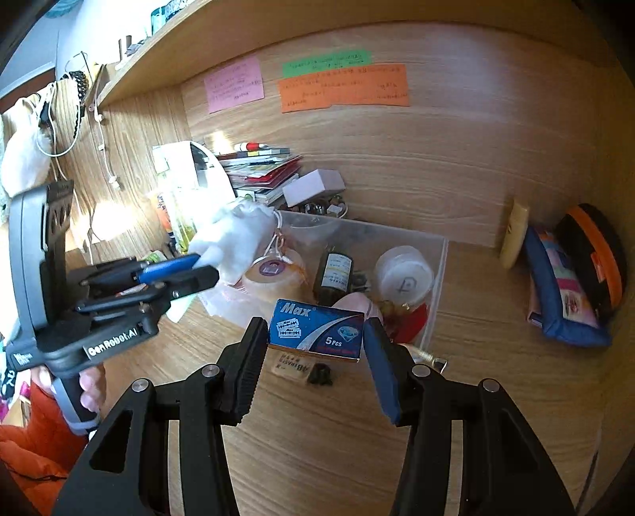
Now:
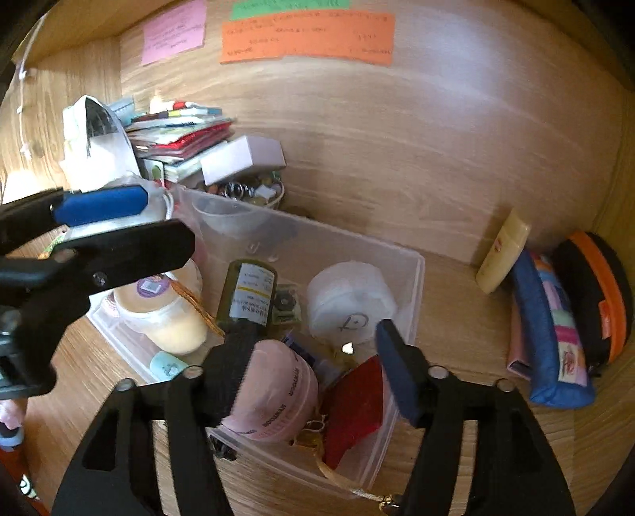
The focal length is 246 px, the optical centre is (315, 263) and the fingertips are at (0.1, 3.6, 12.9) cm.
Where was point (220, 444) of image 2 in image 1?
[320, 370]
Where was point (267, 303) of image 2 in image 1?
[347, 277]
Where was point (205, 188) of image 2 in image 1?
[288, 209]
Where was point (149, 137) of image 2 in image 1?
[240, 172]
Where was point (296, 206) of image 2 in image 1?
[355, 218]
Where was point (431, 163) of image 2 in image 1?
[450, 173]
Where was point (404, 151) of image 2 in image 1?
[429, 167]
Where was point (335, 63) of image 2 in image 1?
[370, 109]
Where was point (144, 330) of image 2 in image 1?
[268, 296]
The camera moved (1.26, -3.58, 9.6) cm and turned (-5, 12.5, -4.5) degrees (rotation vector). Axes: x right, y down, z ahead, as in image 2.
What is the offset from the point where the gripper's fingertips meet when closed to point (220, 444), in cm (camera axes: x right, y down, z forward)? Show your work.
In image 1: (320, 370)
Lens distortion: too large to triangulate
Estimated depth ≈ 11.8 cm
Right of the camera ≈ -6.1 cm
Down from the camera ≈ 11.7 cm
From the fingertips = (right, down, depth) - fingertips = (-6.1, 11.7, 11.8) - (0.1, 3.6, 12.9) = (-6.2, 8.1, -1.1) cm
Would closing now pinch that exact spot? no
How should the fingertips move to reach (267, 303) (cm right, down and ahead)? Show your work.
In image 1: (347, 277)
Lens distortion: small
Corrected for the turn = (347, 277) rotated by (5, -12.5, 4.5) degrees = (293, 256)
Disparity in y = 256 - 303 = -47 px
Pixels from centre = 256 - 263 = -7 px
Depth = (focal length × move down - pixels from centre × move ahead) / disparity = (246 × (-3.58) - (-7) × 9.6) / (-47) = (-880.68 - (-67.2)) / (-47) = -813.48 / (-47) = 17.3 cm
Right of the camera = (x - centre x) × depth / focal length = (267 - 315) × 17.3 / 246 = -3.4 cm
Down from the camera = (y - centre y) × depth / focal length = (303 - 263) × 17.3 / 246 = 2.8 cm
From the fingertips = (right, down, depth) - fingertips = (-3.4, 2.8, 17.3) - (0.1, 3.6, 12.9) = (-3.5, -0.8, 4.4) cm
Would closing now pinch that exact spot? no
